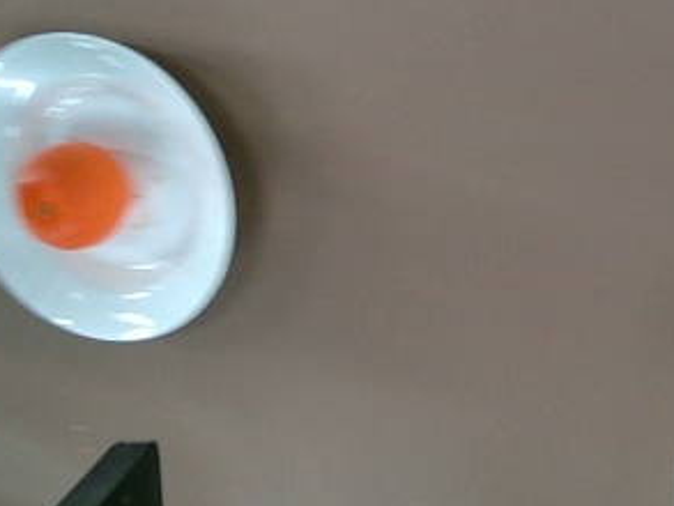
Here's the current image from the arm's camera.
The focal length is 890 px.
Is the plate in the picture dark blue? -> No, the plate is white.
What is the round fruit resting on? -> A white plate.
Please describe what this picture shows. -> The picture shows an orange fruit on a glossy white plate at the left of a plain brownish surface, with a dark object visible at the bottom left edge.
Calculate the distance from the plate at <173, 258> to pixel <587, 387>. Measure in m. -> 0.304 meters.
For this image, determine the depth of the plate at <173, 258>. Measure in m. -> 0.668 meters.
